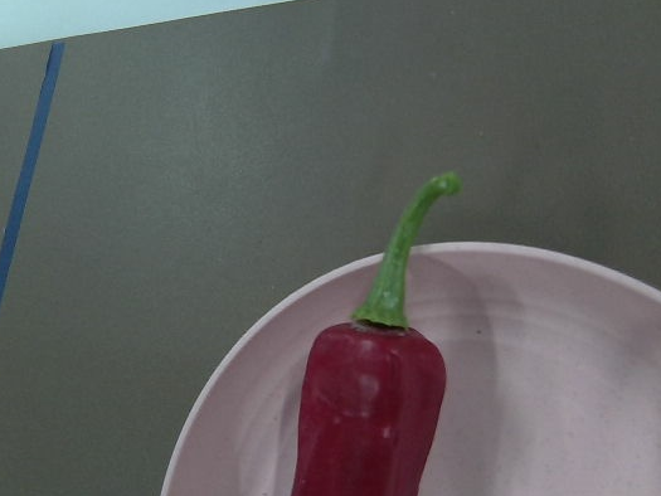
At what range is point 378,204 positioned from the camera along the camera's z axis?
23.2 centimetres

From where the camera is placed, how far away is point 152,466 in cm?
24.2

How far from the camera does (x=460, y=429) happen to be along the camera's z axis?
7.69 inches

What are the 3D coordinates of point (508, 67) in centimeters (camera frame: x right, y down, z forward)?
(6.8, -6.9, 22.6)

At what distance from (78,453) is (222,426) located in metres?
0.09

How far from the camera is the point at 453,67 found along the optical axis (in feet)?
0.77

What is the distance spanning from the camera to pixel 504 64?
0.23 meters

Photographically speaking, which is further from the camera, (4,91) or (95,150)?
(4,91)

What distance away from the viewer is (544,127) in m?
0.21

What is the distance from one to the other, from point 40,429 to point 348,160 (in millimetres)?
190

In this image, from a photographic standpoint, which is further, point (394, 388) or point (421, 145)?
point (421, 145)

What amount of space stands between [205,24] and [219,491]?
218 millimetres

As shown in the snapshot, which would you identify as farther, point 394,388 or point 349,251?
point 349,251

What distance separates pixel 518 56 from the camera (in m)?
0.23

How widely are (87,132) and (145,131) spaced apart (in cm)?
4.0

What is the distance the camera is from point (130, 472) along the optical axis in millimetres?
246

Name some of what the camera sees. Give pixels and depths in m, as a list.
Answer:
- chili [369,437]: 0.165 m
- pink plate [578,413]: 0.183 m

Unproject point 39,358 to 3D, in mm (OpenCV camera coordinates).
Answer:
(-142, 54, 281)
